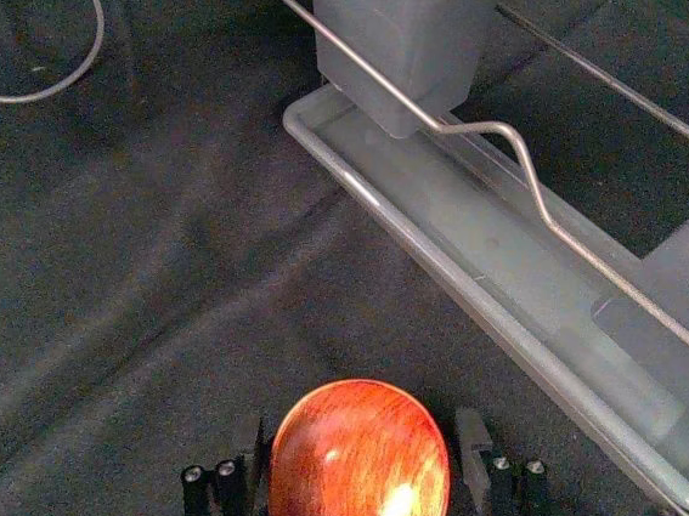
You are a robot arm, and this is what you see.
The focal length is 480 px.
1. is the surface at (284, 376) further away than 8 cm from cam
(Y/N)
Y
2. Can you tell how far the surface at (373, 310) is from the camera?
20.9 cm
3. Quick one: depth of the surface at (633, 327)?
15.1 cm
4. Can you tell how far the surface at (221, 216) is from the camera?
23.0 cm
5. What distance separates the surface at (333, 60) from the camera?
20.0 cm
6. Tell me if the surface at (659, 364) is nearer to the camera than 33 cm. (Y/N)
Y
